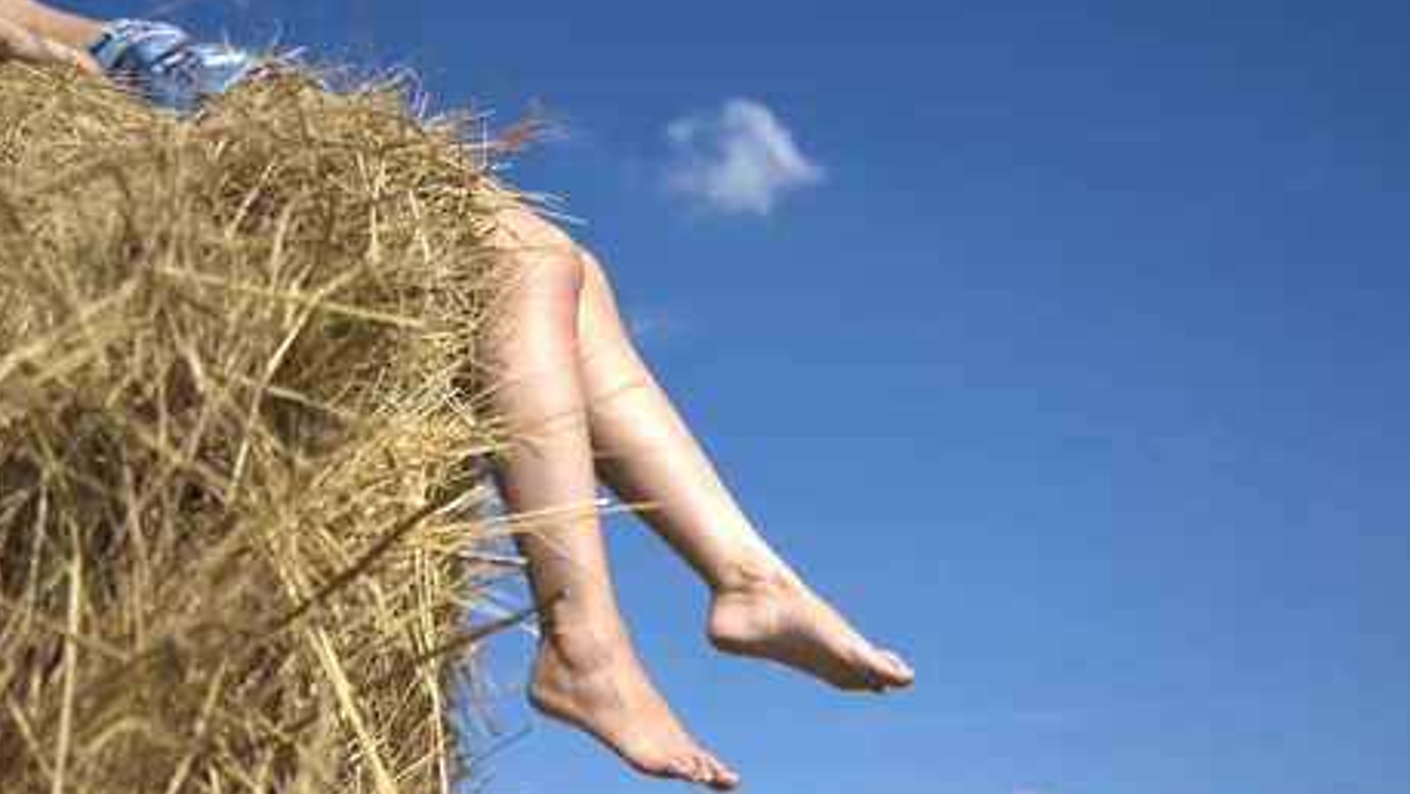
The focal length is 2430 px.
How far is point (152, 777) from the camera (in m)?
1.938
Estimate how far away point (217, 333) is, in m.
2.049
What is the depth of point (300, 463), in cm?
206.0
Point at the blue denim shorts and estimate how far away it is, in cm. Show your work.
Location: (173, 63)
Edges: (84, 47), (290, 66)
Size in the image = √((290 − 84)² + (66 − 47)²) = 207 px
Actual size ≈ 24.0 cm
Distance = focal length × actual size ÷ size in the image = 2430 × 24.0 ÷ 207 = 281.7 cm
